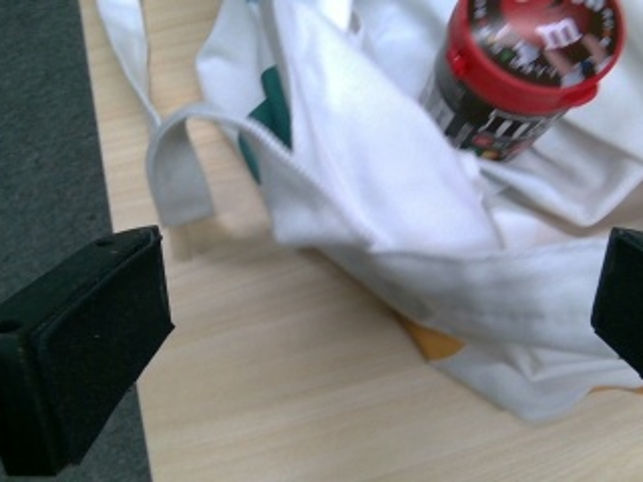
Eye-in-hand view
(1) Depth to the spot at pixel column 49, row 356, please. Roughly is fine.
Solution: 61 millimeters.
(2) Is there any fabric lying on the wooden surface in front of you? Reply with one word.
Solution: Yes
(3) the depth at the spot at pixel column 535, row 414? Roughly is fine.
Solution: 193 millimeters.
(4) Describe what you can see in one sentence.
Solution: Two black gripper fingers reach in over a light wooden surface, where a crumpled white cloth with straps and patches of green and orange lies beneath a round container with a red lid, and a dark grey carpet shows at the left.
